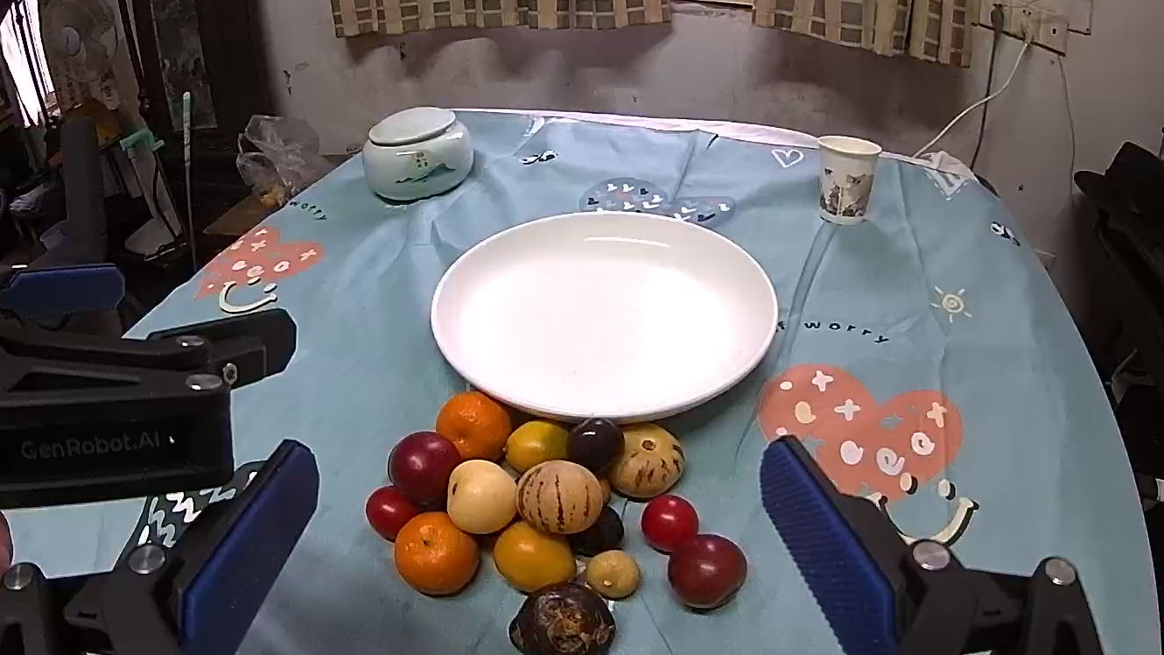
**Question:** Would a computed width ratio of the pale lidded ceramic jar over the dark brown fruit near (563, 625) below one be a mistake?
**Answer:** Yes.

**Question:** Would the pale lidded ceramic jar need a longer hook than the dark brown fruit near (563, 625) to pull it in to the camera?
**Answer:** Yes.

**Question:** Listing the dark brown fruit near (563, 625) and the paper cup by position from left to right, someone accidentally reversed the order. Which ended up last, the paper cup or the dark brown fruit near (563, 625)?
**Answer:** The dark brown fruit.

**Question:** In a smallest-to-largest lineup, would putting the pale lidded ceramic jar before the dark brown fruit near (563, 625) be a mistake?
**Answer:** Yes.

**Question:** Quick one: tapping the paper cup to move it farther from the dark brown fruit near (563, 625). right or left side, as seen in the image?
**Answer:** Left.

